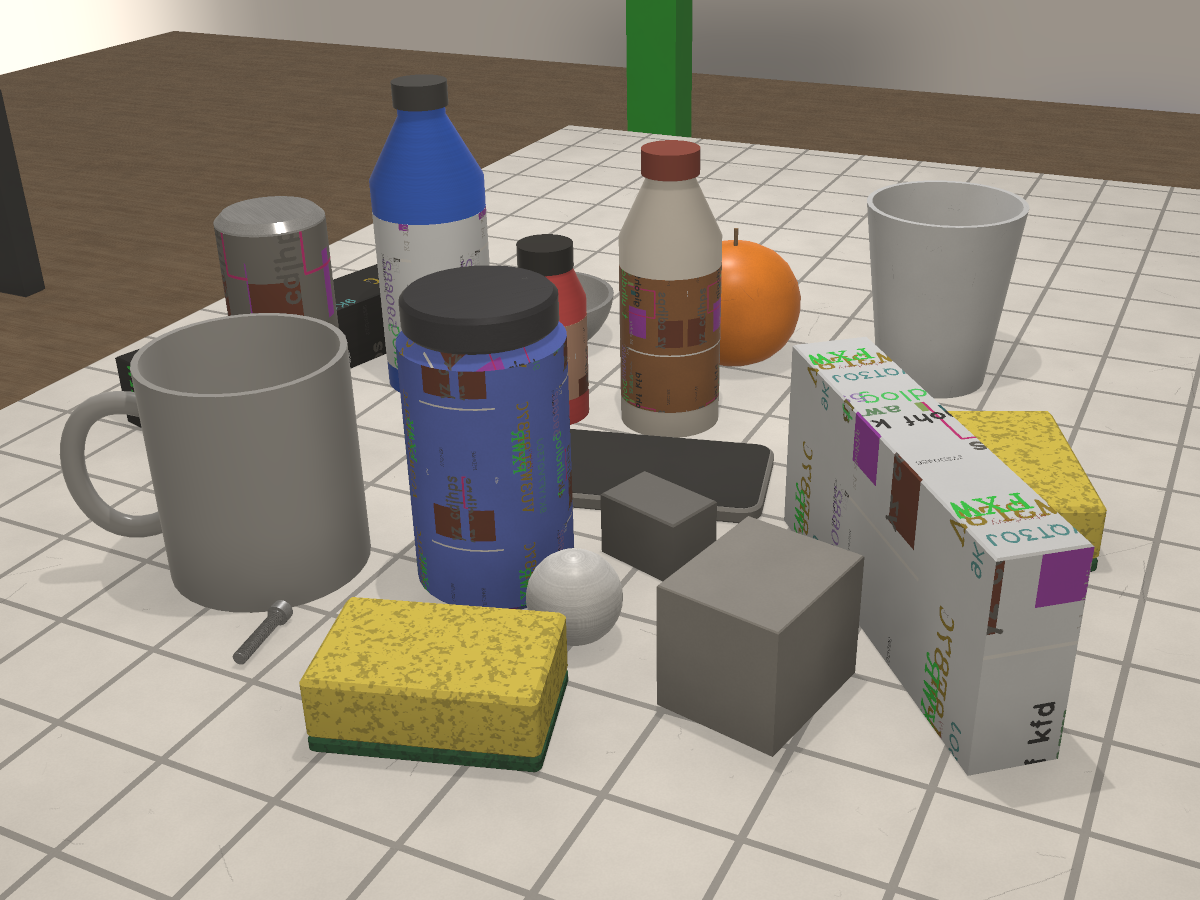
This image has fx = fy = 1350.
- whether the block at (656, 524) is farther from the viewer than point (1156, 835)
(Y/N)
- Y
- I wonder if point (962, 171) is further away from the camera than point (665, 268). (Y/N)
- Y
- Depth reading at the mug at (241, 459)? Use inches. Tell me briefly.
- It's 21.7 in away.
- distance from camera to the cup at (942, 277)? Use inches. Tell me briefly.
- Approximately 28.3 in.
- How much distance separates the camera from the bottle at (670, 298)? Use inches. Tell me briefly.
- Maybe 27.0 in.
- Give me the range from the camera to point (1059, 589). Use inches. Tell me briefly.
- It's roughly 17.8 in from the lens.
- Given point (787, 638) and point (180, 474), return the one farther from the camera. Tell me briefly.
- It would be point (180, 474).
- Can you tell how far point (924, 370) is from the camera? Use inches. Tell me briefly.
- Depth: 29.6 in.
